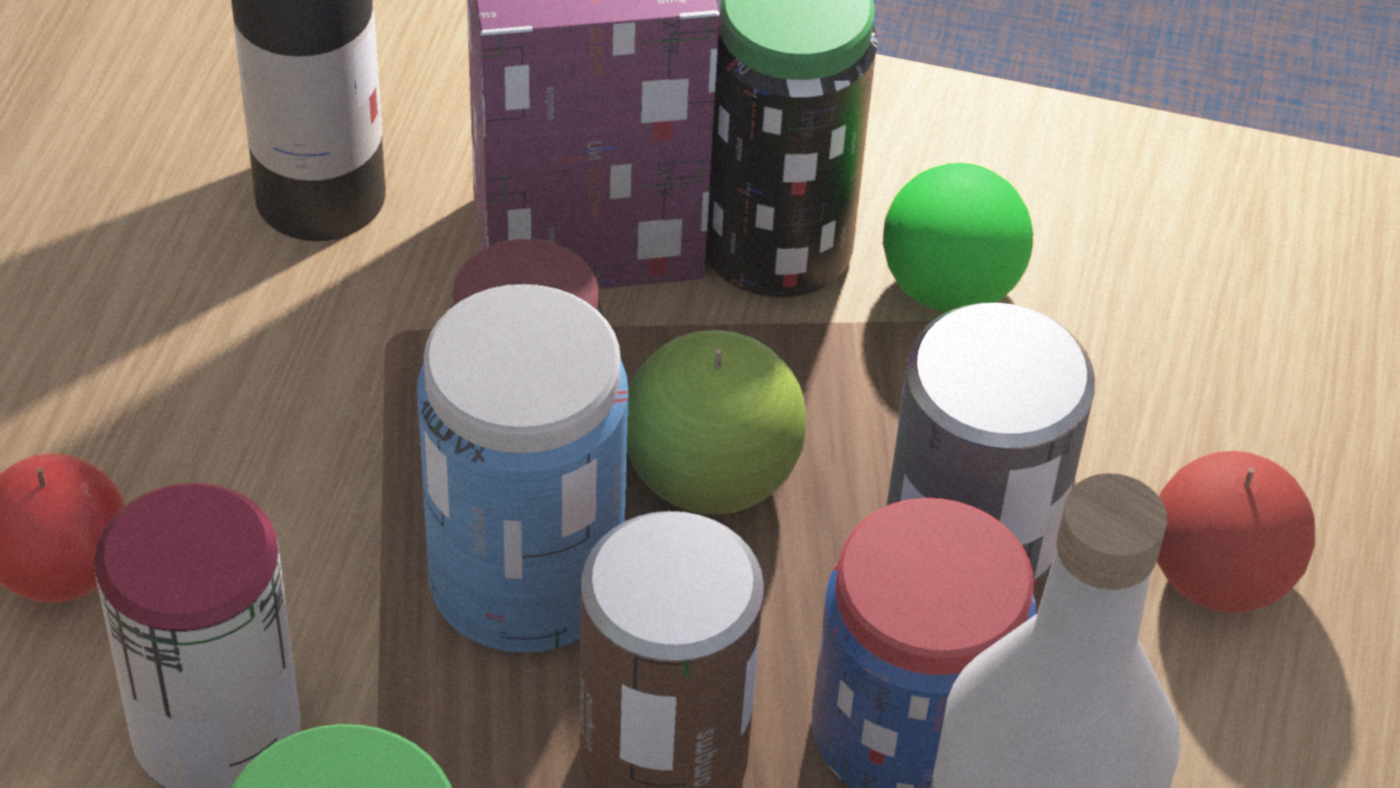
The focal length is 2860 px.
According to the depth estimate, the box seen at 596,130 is 1.20 meters from the camera.
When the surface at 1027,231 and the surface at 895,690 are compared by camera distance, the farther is the surface at 1027,231.
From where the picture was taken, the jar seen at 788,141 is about 1.20 meters away.
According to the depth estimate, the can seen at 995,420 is 1.10 meters from the camera.
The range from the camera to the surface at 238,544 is 1.04 meters.
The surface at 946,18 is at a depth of 2.33 meters.
